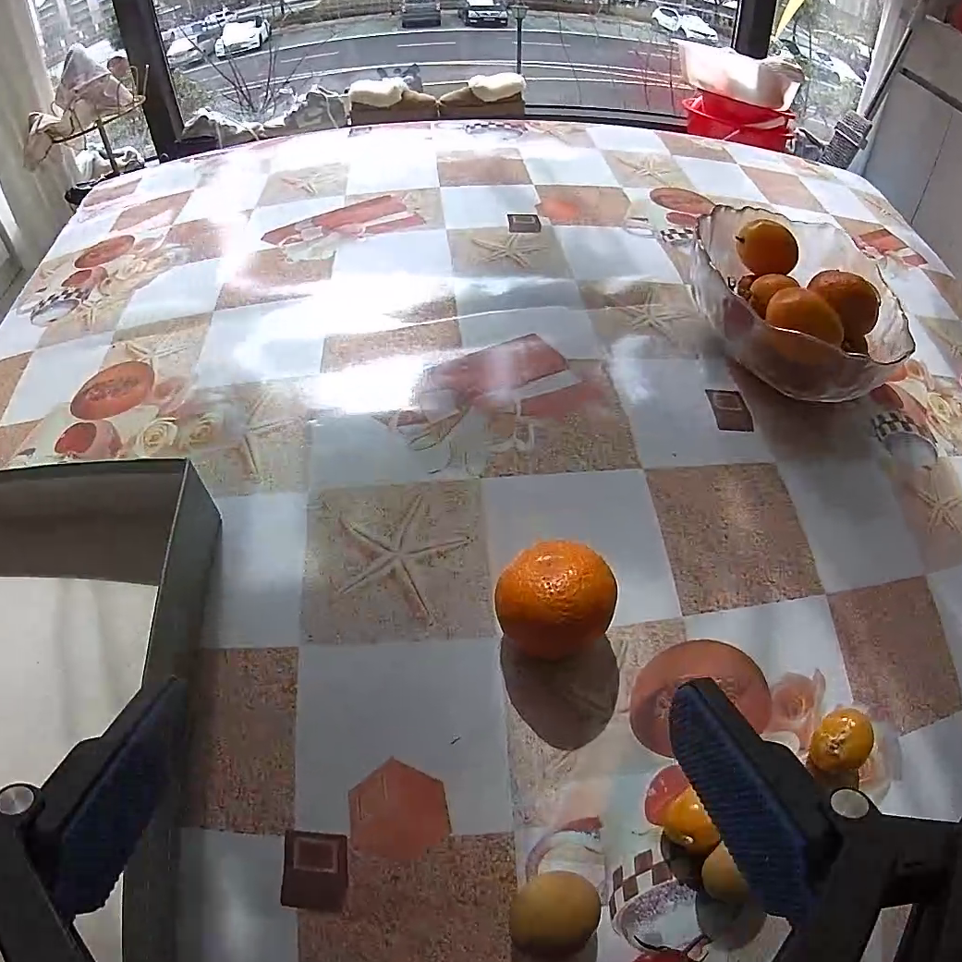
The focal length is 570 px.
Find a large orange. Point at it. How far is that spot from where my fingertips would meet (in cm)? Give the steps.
Where the fingertips would meet: at (427, 664), depth: about 13.1 cm
Large orange: at (559, 590), depth: about 15.7 cm
Forward = object depth - fingertip depth = 15.7 - 13.1 = 2.6 cm
Right of the fingertips: about 3.7 cm
Down from the fingertips: about -1.4 cm
Straight-line distance = sqrt(forward^2 + right^2 + down^2) = sqrt(2.6^2 + 3.7^2 + (-1.4)^2) = 4.7 cm
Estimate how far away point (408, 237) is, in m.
0.312
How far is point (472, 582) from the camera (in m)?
0.194
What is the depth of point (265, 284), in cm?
29.5
